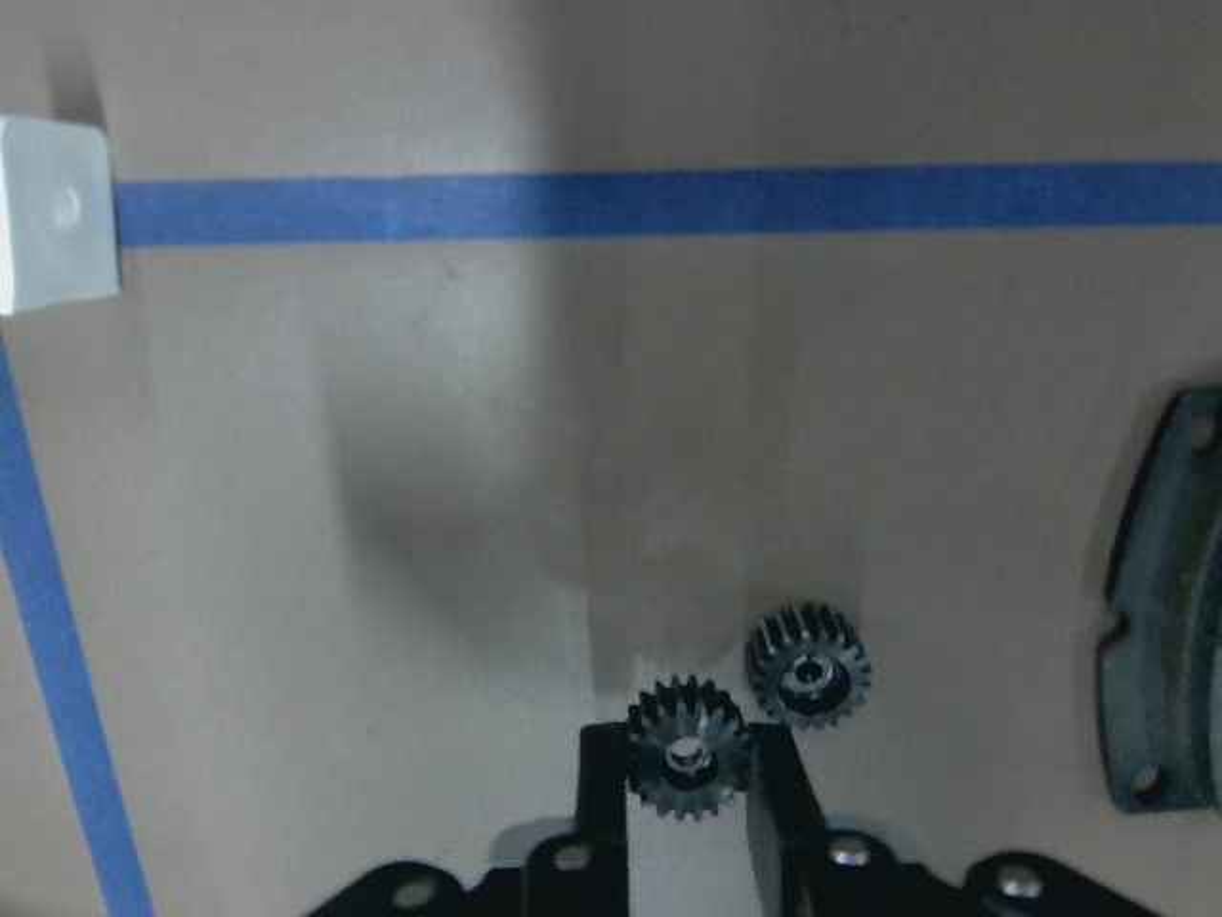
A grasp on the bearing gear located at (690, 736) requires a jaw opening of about 0.8 inches.
